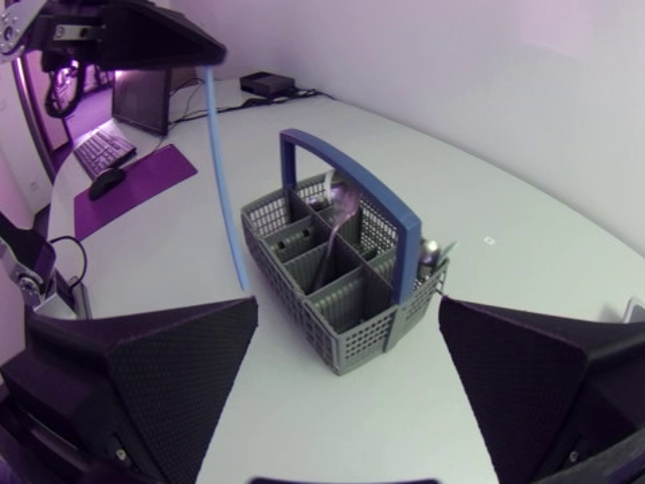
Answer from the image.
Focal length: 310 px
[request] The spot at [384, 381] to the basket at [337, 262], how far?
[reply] 15.3 centimeters
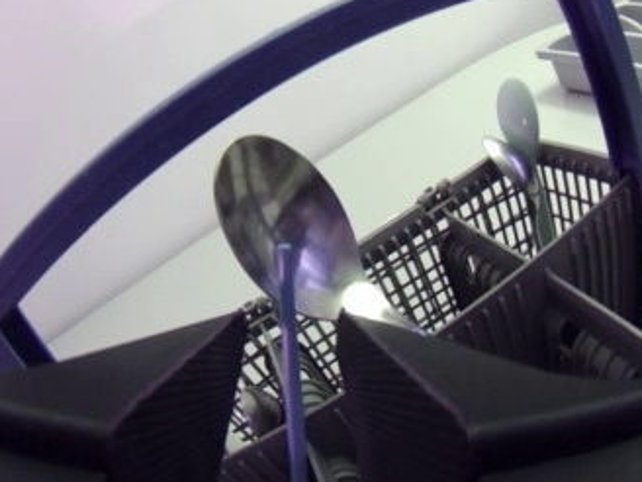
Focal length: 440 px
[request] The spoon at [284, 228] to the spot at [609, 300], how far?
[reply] 13.7 centimeters
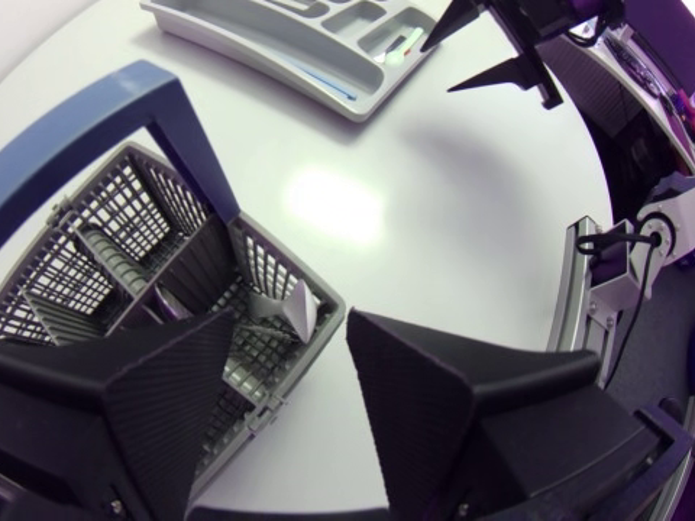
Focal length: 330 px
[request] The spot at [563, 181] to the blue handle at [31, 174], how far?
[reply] 50.1 centimeters
